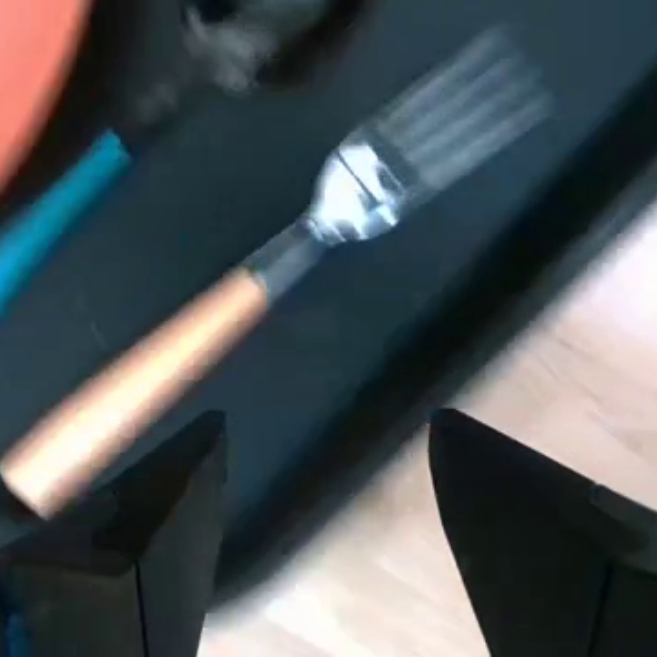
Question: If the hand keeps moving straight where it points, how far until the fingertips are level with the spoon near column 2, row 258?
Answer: 8.9 centimetres.

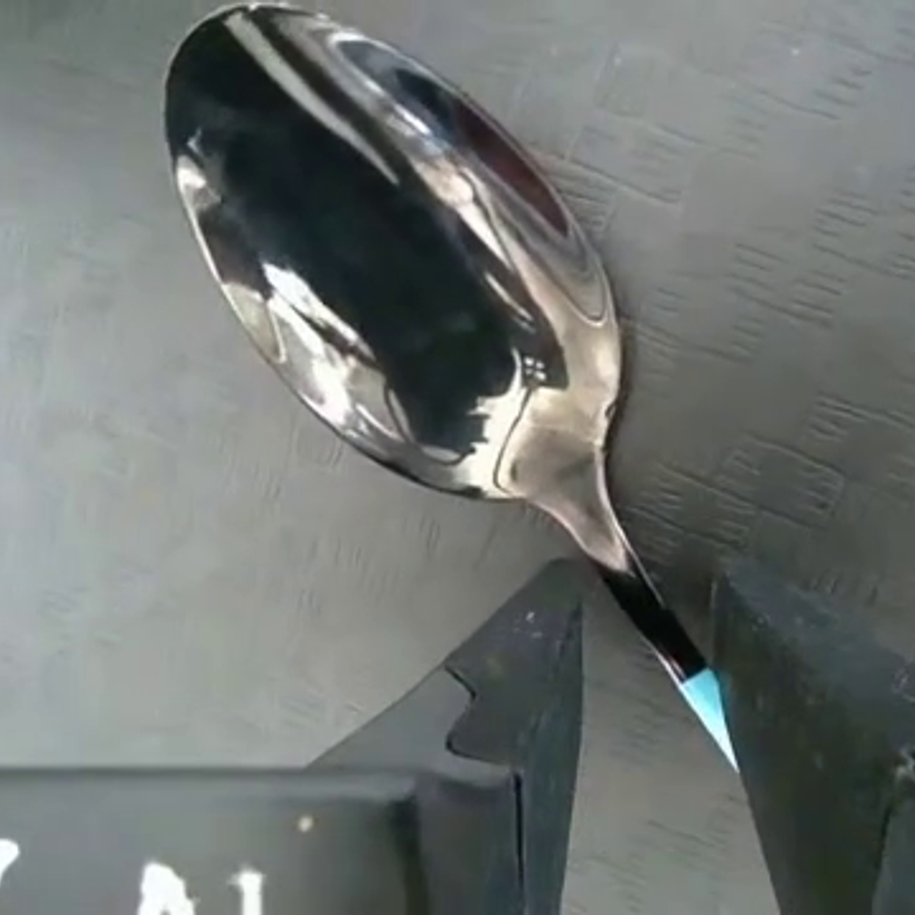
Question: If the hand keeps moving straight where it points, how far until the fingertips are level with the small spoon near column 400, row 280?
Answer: 0.9 centimetres.

